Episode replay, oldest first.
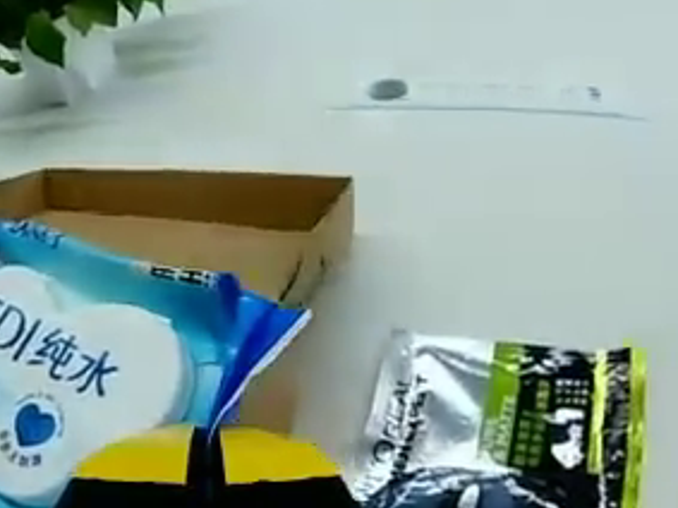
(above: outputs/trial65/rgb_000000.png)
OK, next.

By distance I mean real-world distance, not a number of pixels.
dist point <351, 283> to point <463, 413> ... 5 in.
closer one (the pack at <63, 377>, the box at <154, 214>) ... The pack.
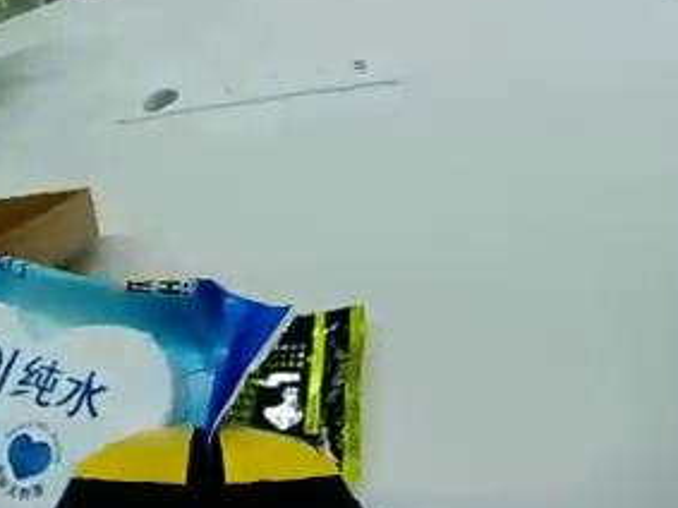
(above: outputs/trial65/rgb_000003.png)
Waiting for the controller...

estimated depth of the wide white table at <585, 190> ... 13 in.
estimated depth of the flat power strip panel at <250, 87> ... 19 in.
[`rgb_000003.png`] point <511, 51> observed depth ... 18 in.
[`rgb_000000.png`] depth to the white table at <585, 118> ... 16 in.
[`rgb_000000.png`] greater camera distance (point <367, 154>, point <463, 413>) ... Point <367, 154>.
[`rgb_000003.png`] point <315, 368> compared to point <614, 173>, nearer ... Point <315, 368>.
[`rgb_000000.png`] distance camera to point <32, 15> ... 18 in.
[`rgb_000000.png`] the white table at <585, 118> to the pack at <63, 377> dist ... 18 in.
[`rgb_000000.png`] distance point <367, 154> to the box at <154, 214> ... 7 in.
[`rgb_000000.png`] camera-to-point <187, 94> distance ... 22 in.
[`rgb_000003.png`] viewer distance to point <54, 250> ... 11 in.
